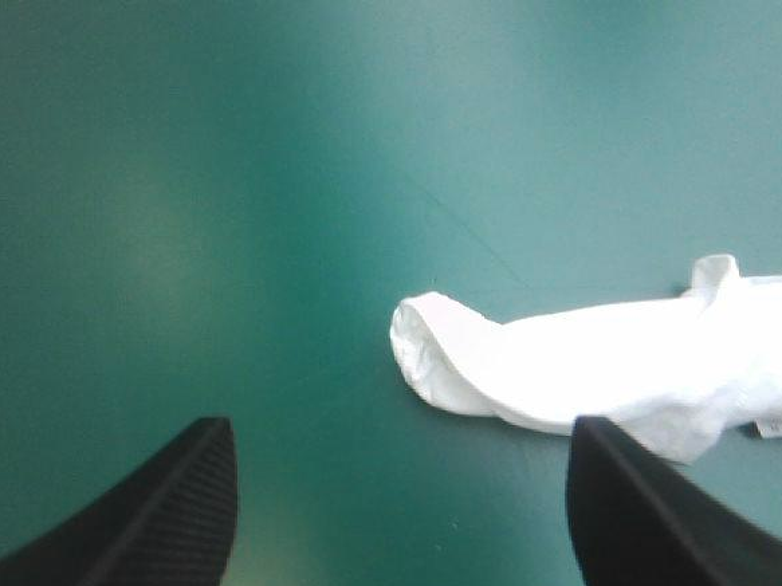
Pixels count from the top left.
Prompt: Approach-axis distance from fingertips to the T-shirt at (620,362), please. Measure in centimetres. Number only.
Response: 18.7

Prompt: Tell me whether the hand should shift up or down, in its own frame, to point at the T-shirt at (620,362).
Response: down

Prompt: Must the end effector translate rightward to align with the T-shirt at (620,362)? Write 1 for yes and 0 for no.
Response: 1

